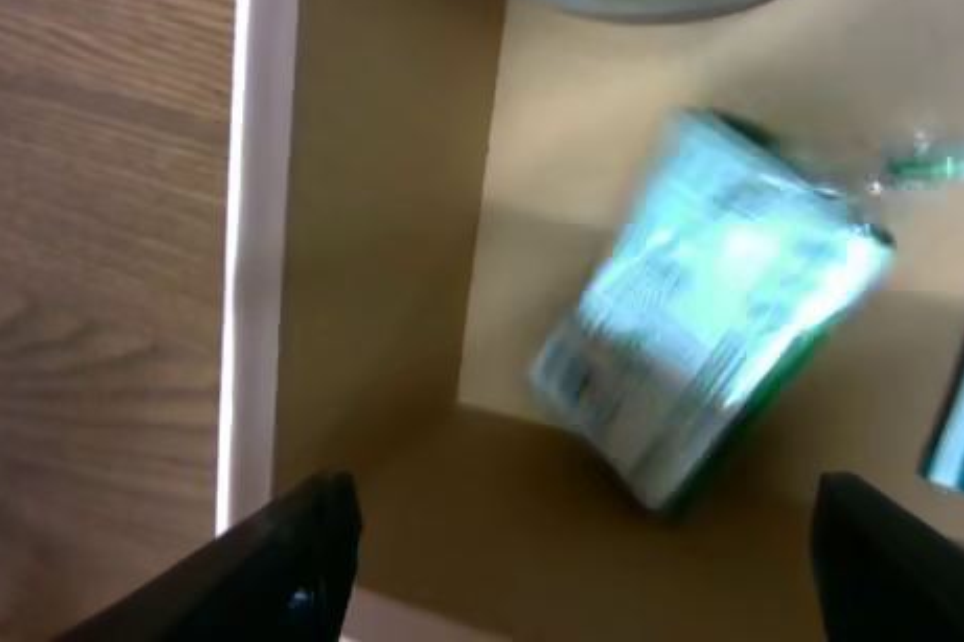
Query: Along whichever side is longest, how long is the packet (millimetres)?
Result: About 90 mm
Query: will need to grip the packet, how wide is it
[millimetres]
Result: About 54 mm
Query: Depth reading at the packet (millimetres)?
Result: About 167 mm
